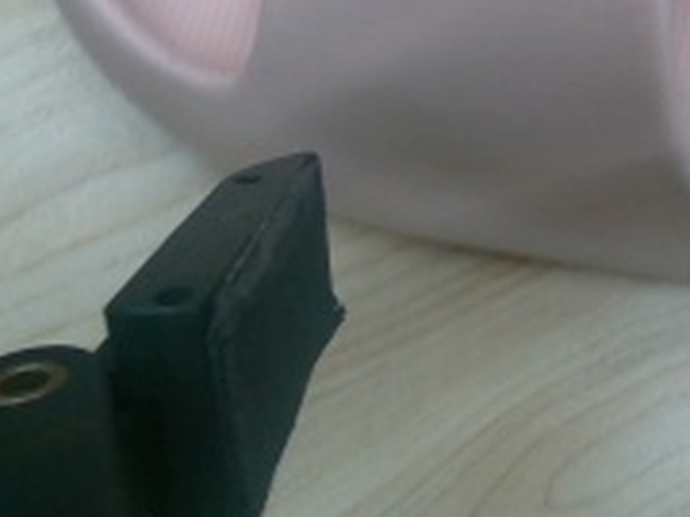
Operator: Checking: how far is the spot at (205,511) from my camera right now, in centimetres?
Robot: ~9 cm.
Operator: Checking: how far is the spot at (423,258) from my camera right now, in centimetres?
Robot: ~19 cm.
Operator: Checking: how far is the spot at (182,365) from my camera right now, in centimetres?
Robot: ~8 cm.
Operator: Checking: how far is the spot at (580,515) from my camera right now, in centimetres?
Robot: ~18 cm.
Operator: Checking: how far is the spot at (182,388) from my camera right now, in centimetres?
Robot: ~8 cm.
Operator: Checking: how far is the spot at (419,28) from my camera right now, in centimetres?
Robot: ~14 cm.
